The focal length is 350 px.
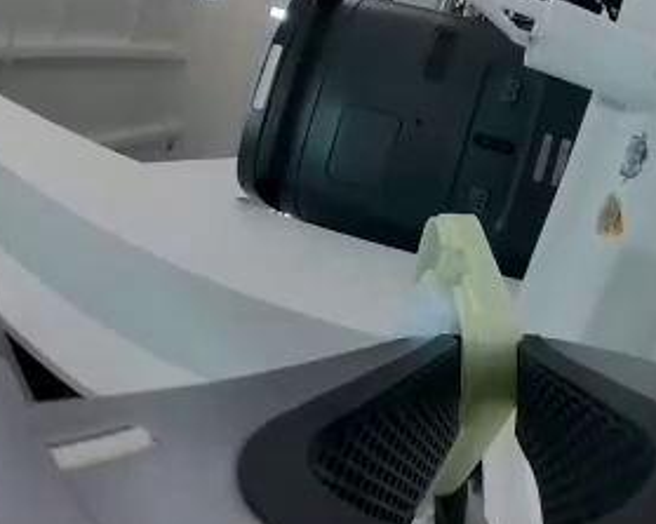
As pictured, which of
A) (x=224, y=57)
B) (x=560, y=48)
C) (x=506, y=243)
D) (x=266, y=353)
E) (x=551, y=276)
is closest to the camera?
(x=560, y=48)

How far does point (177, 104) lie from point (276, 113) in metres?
5.879

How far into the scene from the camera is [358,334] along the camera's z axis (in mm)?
479

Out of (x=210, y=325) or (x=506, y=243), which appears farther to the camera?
(x=506, y=243)

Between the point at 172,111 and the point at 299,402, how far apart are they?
661.3 cm

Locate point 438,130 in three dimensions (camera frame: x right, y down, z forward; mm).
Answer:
(196, -246, 623)

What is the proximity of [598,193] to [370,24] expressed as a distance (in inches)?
23.78

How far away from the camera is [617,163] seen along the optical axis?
21.3 cm

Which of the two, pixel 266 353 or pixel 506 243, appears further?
pixel 506 243

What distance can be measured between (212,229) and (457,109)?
1.594 feet

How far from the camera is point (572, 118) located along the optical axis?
52.4cm

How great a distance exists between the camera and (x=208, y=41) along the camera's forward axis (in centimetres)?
515.1

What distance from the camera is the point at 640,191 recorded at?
18.3 centimetres

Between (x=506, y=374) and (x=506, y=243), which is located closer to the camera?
(x=506, y=374)

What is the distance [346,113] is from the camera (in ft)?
2.221

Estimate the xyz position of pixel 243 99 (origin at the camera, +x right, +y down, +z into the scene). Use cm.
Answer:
(-146.2, -242.7, 557.9)

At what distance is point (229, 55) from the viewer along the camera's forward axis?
5.256 m

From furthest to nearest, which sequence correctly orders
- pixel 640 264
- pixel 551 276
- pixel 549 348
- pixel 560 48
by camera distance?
pixel 551 276
pixel 640 264
pixel 560 48
pixel 549 348

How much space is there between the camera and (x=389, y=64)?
0.629m

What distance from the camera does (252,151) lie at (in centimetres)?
70.7

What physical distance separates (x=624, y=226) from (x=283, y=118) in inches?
26.08

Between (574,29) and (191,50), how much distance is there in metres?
6.324

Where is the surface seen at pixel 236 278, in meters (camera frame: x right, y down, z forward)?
(-0.126, 0.024, 0.537)
